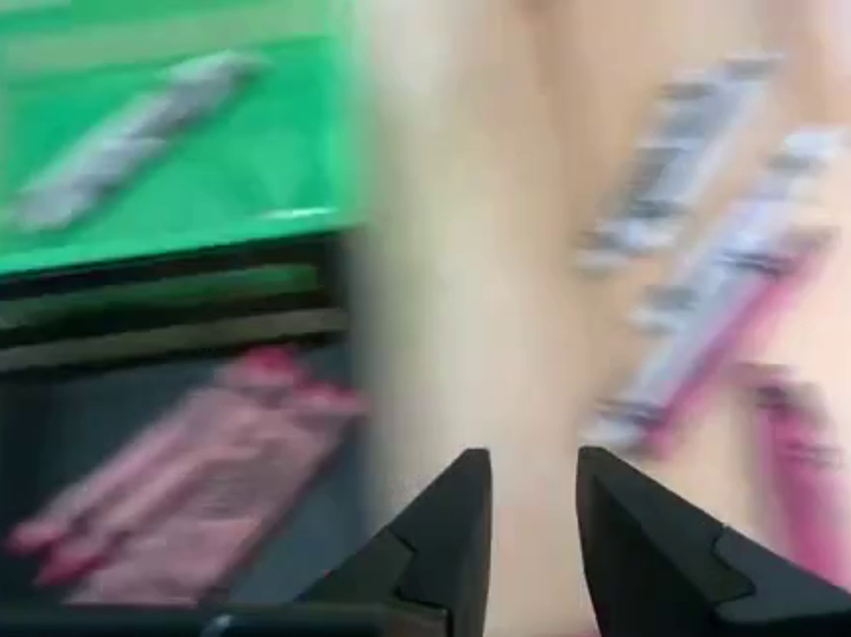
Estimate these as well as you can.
Input: Suppose the gripper doesn't move. Would the grey crayon need to move left to come in line with it? Format: JSON
Output: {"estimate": false}
Input: So if the arm pushes the gripper 0.24 metres forward, do the fingertips end up past the grey crayon or not? Format: JSON
Output: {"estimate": true}
Input: down or up in the image to keep the gripper away from the grey crayon? Format: JSON
Output: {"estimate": "down"}
